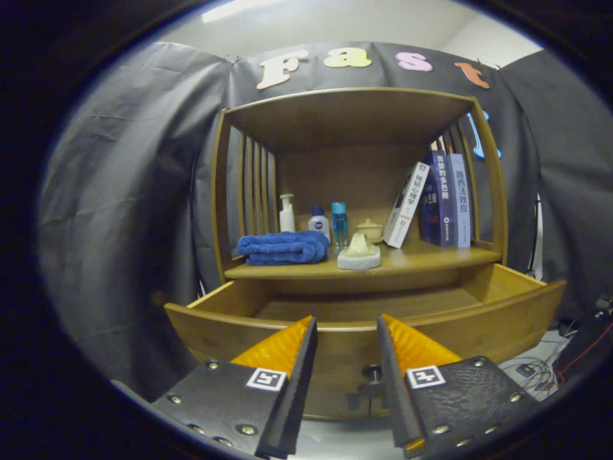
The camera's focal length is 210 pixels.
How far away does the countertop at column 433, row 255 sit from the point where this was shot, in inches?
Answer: Roughly 13.2 inches.
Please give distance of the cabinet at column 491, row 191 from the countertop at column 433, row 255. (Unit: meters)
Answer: Roughly 0.190 meters.
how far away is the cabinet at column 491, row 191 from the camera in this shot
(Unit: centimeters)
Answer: Roughly 27.5 centimeters.
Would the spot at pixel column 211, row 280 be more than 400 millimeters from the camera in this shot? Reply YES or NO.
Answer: YES.
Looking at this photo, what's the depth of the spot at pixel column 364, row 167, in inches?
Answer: Roughly 25.4 inches.
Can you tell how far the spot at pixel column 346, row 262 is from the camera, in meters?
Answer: Roughly 0.320 meters.
